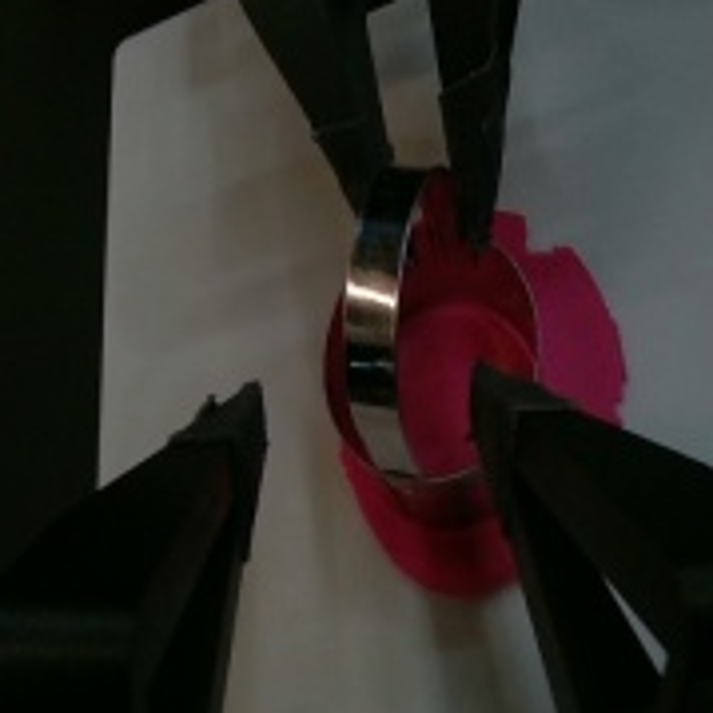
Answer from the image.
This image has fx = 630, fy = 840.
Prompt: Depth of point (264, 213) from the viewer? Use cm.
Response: 26.4 centimetres

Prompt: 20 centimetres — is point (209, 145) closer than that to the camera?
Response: no

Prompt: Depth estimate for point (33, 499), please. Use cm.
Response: 24.1 centimetres

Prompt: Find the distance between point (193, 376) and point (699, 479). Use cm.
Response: 18.9 centimetres

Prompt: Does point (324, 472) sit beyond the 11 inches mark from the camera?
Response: no

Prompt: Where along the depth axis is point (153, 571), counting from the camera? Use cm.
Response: 7.7 centimetres

